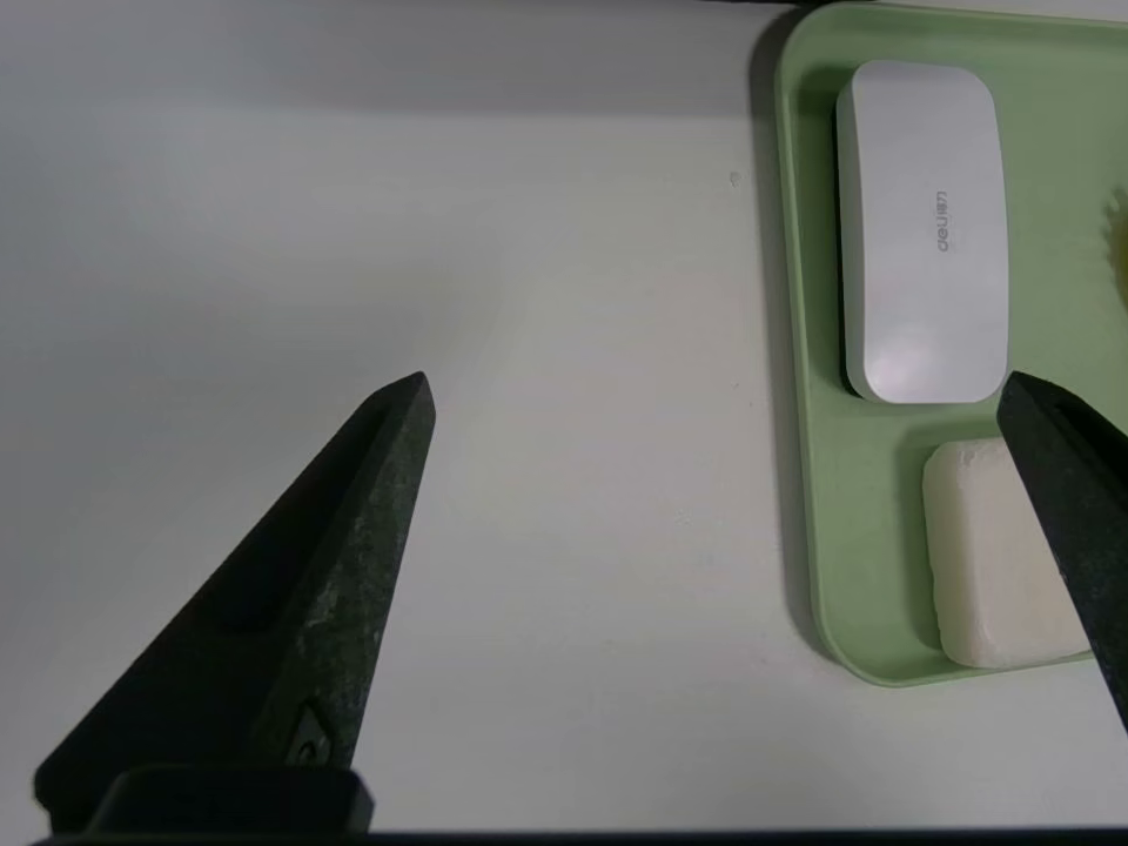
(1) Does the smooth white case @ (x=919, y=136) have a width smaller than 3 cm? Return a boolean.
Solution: False
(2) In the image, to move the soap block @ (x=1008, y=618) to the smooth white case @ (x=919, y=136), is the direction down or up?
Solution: Up
